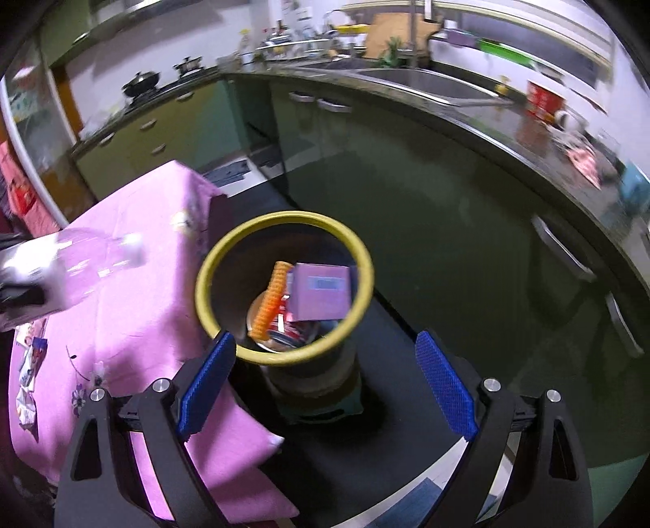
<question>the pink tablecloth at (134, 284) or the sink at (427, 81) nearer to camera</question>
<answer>The pink tablecloth, I think.</answer>
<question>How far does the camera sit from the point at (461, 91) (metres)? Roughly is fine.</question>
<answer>I'd estimate 0.55 m.</answer>
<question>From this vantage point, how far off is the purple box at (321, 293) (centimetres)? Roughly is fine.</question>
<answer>34 cm, roughly.</answer>
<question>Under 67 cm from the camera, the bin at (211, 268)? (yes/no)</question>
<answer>yes</answer>
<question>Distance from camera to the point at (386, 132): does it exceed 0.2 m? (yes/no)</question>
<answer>yes</answer>
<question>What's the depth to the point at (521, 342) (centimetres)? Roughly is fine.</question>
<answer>The point at (521, 342) sits about 40 cm away.</answer>
